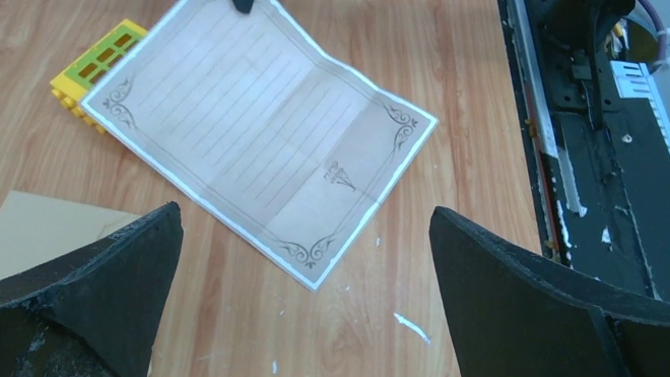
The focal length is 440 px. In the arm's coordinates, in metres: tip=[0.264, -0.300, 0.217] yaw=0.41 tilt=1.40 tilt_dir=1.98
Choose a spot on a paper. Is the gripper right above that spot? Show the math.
Paper: pixel (258, 122)
Where the gripper would land: (307, 323)
Error right in the picture ~ -0.048 m
Error up in the picture ~ 0.177 m
Picture right, in the arm's axes = (cos(yaw), sin(yaw)) = (cos(0.41), sin(0.41)) = (0.917, 0.399)
Picture up, in the arm's axes = (-sin(yaw), cos(yaw)) = (-0.399, 0.917)
Move = error right * picture right + error up * picture up = -0.048 * (0.917, 0.399) + 0.177 * (-0.399, 0.917) = (-0.115, 0.143) m
Target = tip + move = (0.264, -0.300) + (-0.115, 0.143) = (0.149, -0.157) m
Length of the move = sqrt((-0.115)**2 + 0.143**2) = 0.184 m
Lined up (within 0.02 m)? 0.184 >= 0.02, so no
